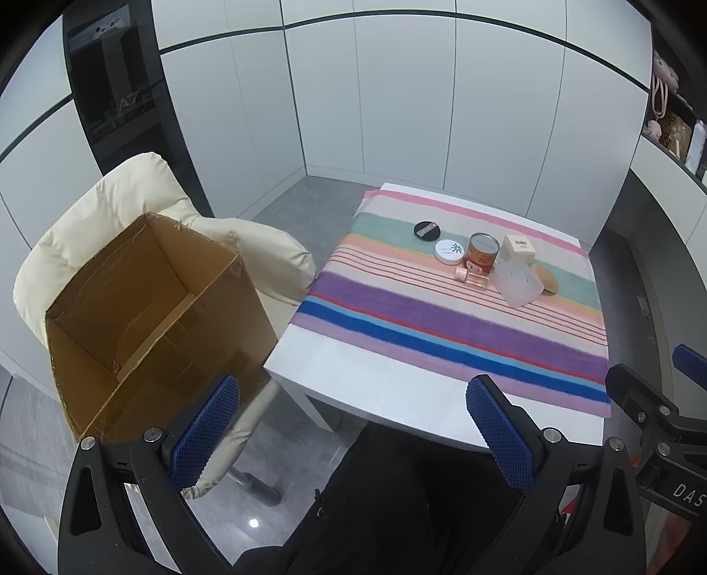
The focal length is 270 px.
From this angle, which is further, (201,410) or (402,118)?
(402,118)

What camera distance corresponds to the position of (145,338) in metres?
0.446

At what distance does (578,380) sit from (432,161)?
123.5 centimetres

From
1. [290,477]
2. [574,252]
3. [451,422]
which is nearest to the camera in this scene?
[451,422]

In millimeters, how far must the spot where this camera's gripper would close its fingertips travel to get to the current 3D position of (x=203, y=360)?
212

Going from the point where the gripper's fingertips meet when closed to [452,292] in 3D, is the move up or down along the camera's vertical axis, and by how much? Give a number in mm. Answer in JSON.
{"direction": "up", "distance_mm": 46}

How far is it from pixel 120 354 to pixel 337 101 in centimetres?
146.1

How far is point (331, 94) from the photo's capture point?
1.155m

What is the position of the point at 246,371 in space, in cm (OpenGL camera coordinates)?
(-14.5, -10.1, -34.8)

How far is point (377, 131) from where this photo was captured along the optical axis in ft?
4.021

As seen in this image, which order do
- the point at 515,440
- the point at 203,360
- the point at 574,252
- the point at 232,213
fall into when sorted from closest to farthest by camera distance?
the point at 515,440, the point at 203,360, the point at 574,252, the point at 232,213

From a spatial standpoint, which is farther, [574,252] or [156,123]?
[156,123]

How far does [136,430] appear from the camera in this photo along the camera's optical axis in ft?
0.633

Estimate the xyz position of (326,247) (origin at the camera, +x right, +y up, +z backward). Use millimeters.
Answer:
(-112, 230, -1214)

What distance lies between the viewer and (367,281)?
1.504ft

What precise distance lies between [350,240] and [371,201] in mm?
155

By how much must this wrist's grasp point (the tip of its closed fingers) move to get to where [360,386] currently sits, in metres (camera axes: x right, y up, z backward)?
(0.012, -0.082, -0.219)

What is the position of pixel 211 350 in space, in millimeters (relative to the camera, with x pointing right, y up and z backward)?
(-155, -57, -269)

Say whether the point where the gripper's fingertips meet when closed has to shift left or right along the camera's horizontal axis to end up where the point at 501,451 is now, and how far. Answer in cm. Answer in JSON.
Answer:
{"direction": "right", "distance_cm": 5.1}

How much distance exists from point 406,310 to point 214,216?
1.138m

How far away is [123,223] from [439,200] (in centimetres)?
76.1

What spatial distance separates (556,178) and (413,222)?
3.256ft

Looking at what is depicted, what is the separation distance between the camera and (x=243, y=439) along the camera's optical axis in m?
0.376

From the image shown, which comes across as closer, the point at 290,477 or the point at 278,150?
the point at 290,477

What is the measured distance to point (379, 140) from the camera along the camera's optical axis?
4.153ft

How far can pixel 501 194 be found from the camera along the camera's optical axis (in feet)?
3.781

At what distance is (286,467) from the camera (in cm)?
66.0
